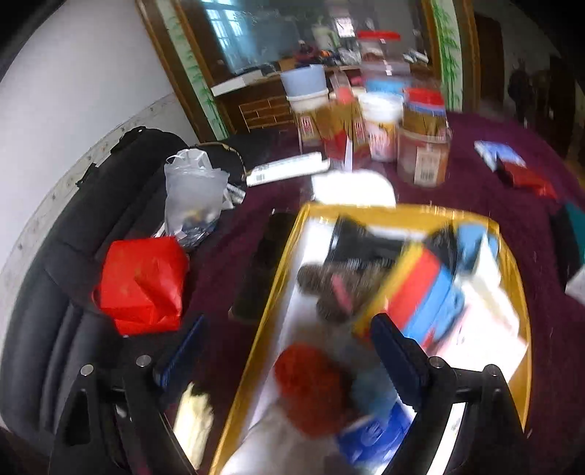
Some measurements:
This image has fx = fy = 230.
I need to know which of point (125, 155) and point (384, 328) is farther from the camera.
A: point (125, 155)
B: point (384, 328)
A

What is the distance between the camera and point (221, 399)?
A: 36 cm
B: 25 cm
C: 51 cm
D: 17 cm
D

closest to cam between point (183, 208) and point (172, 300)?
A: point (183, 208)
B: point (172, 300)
B

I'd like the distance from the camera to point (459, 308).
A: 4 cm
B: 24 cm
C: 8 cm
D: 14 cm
D

